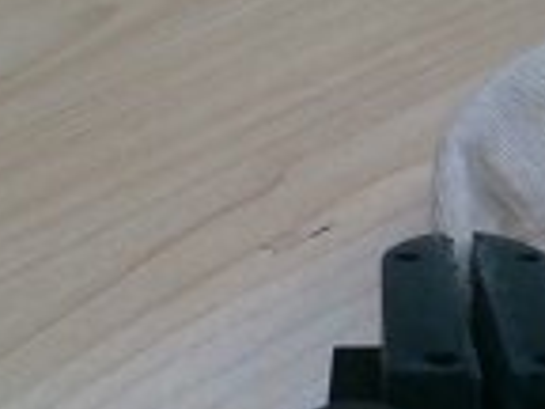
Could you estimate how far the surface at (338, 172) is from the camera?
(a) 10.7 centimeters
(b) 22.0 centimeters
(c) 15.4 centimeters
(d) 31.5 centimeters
b
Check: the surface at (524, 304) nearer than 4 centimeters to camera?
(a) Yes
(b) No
b
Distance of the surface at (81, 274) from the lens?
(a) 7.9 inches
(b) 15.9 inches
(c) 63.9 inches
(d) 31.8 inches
a
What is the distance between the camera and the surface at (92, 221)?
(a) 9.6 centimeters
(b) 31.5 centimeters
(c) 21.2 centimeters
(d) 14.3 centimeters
c
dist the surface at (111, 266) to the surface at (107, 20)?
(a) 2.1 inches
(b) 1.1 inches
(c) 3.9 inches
c
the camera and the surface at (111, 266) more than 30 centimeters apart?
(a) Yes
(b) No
b
